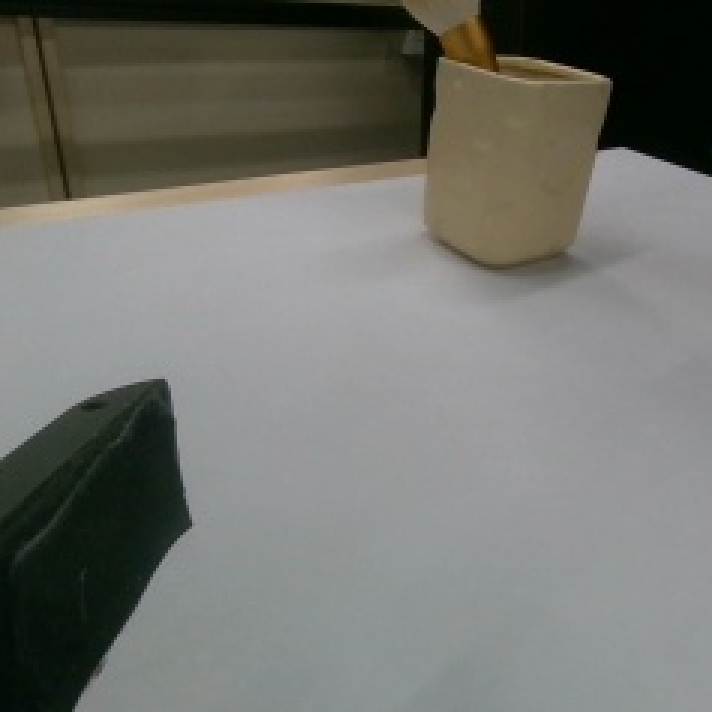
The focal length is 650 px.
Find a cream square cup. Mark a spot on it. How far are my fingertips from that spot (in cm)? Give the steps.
Where the fingertips would meet: at (474, 404), depth ≈ 11.4 cm
Cream square cup: at (518, 121), depth ≈ 34.4 cm
Forward = object depth - fingertip depth = 34.4 - 11.4 = 23.0 cm
Right of the fingertips ≈ 4.3 cm
Down from the fingertips ≈ -13.4 cm
Straight-line distance = sqrt(forward^2 + right^2 + down^2) = sqrt(23.0^2 + 4.3^2 + (-13.4)^2) = 27.0 cm
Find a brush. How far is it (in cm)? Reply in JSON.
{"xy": [467, 43], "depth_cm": 36.2}
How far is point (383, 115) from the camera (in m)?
1.755
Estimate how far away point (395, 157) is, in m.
1.843
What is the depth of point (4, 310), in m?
0.301
